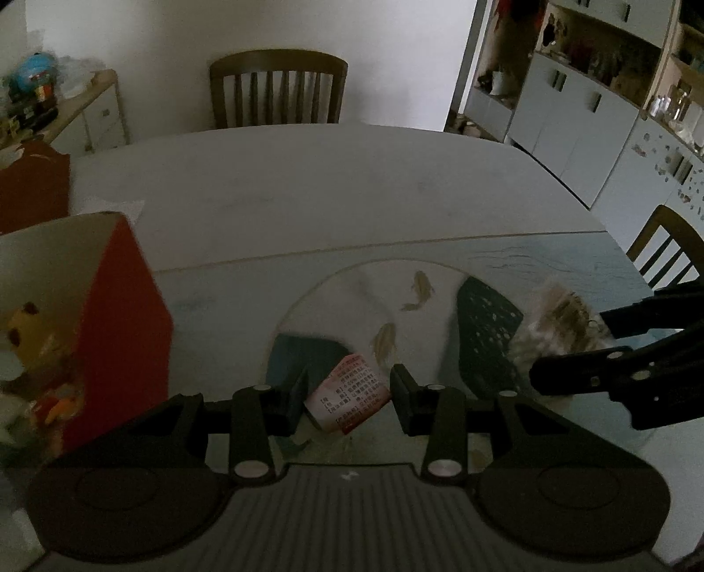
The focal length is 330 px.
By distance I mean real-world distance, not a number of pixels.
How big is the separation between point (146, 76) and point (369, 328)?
113.9cm

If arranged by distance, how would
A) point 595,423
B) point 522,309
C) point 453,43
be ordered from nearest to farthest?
point 595,423
point 522,309
point 453,43

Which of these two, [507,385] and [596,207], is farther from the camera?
[596,207]

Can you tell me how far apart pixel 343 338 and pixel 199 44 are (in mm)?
1087

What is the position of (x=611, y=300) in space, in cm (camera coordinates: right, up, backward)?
(33.8, -0.9, -32.3)

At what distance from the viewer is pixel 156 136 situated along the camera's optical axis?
3.127 feet

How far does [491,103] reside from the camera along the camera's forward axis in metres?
2.297

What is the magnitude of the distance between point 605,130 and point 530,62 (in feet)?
2.767

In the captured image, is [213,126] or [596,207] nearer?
[213,126]

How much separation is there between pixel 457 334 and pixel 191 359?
0.213m

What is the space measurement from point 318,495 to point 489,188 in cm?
47.9

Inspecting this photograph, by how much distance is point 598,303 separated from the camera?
0.315m

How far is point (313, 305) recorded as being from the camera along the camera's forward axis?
0.877 feet

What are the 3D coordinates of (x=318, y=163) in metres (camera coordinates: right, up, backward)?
(-0.039, 0.172, -0.413)

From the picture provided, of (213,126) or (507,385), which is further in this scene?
(213,126)

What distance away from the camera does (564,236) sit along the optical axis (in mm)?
390

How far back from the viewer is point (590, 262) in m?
0.363

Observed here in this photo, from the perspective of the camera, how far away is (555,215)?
42.3cm

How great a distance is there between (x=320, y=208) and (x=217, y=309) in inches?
6.34

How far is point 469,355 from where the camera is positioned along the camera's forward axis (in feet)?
0.831

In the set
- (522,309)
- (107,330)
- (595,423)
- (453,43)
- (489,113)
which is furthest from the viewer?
(489,113)

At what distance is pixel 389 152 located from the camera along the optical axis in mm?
457

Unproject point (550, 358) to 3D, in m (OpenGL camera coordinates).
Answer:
(0.096, -0.031, -0.133)
